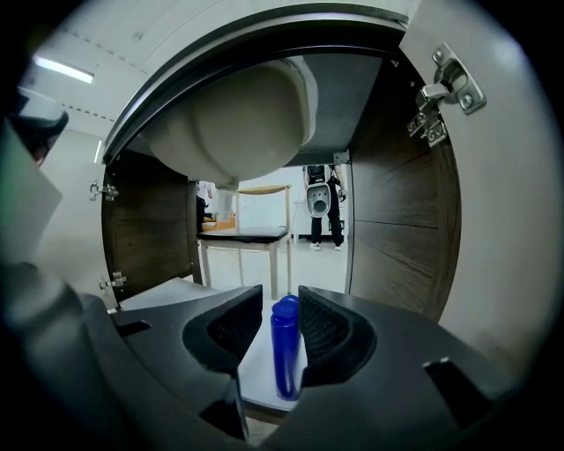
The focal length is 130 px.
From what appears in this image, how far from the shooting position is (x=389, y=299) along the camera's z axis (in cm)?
17.3

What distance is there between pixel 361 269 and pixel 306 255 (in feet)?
4.217

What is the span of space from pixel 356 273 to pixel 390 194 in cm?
28.6

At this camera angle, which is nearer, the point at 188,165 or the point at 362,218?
the point at 188,165

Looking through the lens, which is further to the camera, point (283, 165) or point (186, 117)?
point (283, 165)

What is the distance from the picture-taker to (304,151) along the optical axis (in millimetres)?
462

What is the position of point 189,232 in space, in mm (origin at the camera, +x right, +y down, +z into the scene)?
(-448, 43, 562)

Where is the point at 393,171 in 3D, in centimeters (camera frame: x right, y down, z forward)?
(17.9, -8.4, 17.0)

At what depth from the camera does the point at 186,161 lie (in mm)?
252

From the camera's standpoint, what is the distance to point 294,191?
292.4 centimetres

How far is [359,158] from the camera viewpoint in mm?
325

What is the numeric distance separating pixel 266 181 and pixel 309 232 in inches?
63.21

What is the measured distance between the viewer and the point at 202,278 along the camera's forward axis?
617 mm

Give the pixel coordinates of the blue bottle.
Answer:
(285, 347)

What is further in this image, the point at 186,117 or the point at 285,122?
the point at 285,122

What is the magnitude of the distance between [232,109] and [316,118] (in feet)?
0.702

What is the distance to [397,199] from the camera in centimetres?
16.9

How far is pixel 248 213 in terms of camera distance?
9.179 feet
